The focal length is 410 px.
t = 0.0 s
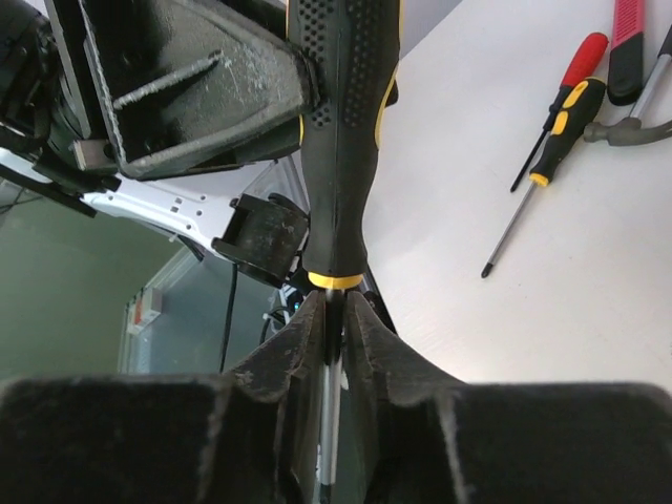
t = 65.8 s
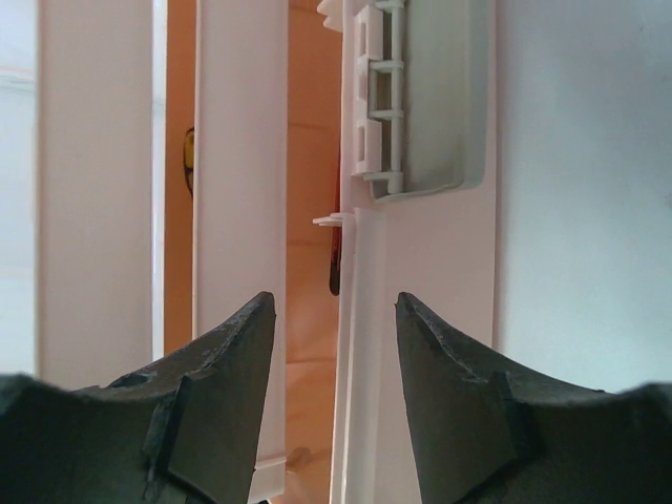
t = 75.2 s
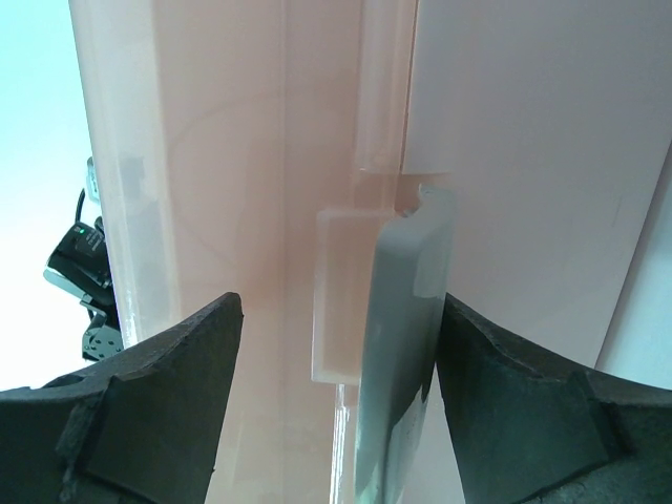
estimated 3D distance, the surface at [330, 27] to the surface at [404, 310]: 0.09 metres.
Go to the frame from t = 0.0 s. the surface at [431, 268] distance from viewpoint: 0.42 metres.
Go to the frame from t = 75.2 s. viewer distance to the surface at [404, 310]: 0.09 metres.
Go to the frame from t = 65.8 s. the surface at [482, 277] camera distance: 0.23 metres.
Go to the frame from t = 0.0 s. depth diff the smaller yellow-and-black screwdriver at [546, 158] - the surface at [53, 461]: 0.33 metres.
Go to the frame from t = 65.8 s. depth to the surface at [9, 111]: 0.80 metres.
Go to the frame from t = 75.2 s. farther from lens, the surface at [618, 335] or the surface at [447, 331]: The surface at [618, 335].
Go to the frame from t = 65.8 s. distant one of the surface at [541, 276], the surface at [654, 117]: The surface at [541, 276].
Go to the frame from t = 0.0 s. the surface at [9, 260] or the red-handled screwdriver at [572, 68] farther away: The surface at [9, 260].
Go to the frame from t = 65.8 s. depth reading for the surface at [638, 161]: 0.17 metres.
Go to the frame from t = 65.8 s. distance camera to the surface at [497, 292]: 0.24 metres.
